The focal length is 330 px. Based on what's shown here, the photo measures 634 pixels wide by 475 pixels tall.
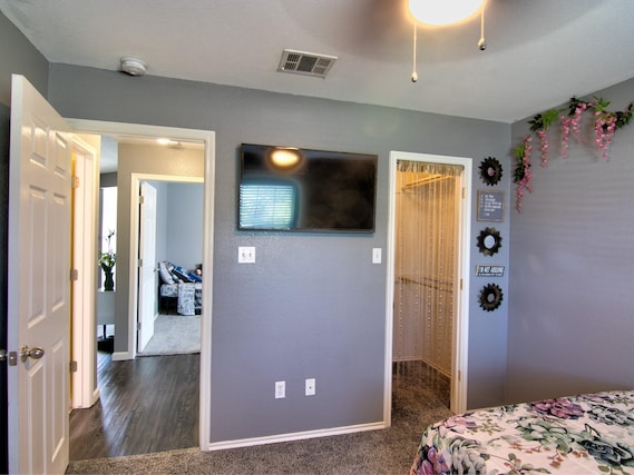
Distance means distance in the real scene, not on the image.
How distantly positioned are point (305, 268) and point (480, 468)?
1.47 meters

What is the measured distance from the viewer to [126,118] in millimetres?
2036

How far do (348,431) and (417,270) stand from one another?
1.55 m

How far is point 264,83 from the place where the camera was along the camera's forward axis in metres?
2.13

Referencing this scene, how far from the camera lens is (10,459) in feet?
4.30

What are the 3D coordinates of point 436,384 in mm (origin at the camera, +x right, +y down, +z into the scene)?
(1159, 1430, 3208)

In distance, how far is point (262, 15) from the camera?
1465 mm

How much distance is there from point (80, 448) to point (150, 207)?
2.76 meters

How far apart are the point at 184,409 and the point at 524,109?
351 centimetres

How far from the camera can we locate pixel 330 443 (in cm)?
228

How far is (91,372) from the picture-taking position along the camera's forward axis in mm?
2680

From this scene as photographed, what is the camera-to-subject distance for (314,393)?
92.3 inches

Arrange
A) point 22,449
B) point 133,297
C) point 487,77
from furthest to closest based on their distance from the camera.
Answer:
point 133,297, point 487,77, point 22,449

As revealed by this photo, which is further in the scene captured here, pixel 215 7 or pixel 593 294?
pixel 593 294

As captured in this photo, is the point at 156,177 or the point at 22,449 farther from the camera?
the point at 156,177

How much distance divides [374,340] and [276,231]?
42.6 inches

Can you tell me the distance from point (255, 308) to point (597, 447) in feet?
5.93

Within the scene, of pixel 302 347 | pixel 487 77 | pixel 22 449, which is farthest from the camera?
pixel 302 347

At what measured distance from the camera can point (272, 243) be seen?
2266mm

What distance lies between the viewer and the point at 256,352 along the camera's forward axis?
7.36 feet

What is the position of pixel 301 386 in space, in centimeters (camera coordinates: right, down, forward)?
(-11, 105, 232)

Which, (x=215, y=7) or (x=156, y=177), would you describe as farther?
(x=156, y=177)

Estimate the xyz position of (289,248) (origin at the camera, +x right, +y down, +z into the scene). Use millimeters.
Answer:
(-192, 78, 2291)
